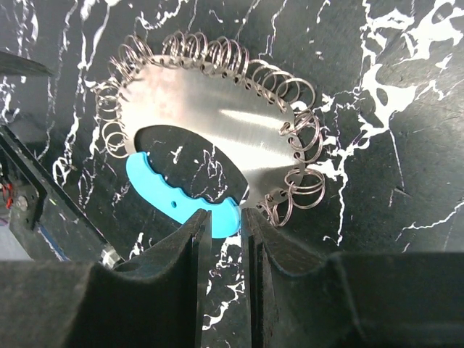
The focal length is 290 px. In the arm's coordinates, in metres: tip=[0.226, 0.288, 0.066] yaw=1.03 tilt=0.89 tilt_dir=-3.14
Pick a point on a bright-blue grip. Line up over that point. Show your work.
Bright-blue grip: pixel (170, 191)
Going straight down, the gripper lands at: (260, 191)
Offset right in the picture ≈ -0.076 m
Offset up in the picture ≈ -0.007 m
Picture right, in the arm's axes = (cos(yaw), sin(yaw)) = (cos(1.03), sin(1.03)) = (0.515, 0.857)
Picture up, in the arm's axes = (-sin(yaw), cos(yaw)) = (-0.857, 0.515)
Move = offset right × picture right + offset up × picture up = -0.076 × (0.515, 0.857) + (-0.007) × (-0.857, 0.515) = (-0.033, -0.069) m
Target = tip + move = (0.226, 0.288) + (-0.033, -0.069) = (0.193, 0.219) m
Length of the move = √((-0.033)² + (-0.069)²) = 0.076 m
Already lined up (within 0.02 m)? 0.076 ≥ 0.02, so no
